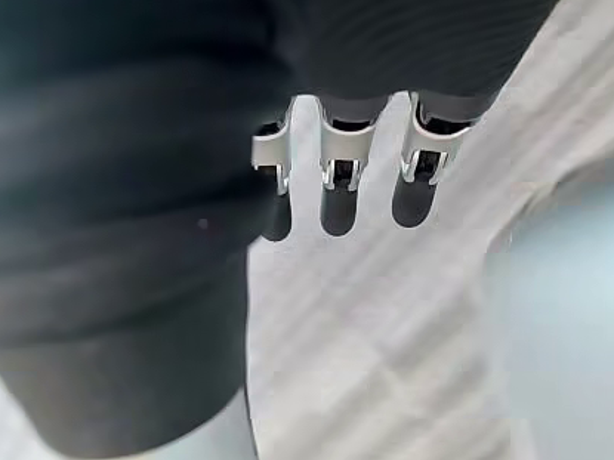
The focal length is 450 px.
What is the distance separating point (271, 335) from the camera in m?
0.780

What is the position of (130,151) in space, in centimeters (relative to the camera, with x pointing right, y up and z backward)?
(-1.7, 0.7, -4.4)

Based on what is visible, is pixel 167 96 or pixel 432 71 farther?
pixel 432 71

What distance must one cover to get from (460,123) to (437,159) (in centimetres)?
2.3

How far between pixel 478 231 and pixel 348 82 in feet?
1.849

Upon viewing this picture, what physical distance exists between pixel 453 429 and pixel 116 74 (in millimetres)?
674

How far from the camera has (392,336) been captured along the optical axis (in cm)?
66.2

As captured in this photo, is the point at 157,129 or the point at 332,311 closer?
the point at 157,129

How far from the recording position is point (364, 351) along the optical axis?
2.240 feet

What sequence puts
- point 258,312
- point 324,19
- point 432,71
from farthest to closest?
point 258,312
point 432,71
point 324,19

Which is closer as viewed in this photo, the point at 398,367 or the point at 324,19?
the point at 324,19

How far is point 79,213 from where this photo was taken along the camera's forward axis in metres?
0.043

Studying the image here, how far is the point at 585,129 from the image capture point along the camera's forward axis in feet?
1.813

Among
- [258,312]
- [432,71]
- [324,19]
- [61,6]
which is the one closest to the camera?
[61,6]

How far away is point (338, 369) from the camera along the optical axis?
705 mm

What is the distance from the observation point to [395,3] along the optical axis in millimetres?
69

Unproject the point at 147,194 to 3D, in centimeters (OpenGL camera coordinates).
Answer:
(-1.6, 0.3, -4.6)

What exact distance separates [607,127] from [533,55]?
5.12 inches

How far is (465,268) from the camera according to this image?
613mm

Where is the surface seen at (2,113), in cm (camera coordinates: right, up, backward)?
(-2.5, 1.0, -3.9)

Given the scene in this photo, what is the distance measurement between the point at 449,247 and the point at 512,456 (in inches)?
11.28

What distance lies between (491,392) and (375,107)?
0.566 metres

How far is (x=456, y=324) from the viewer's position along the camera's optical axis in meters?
0.613
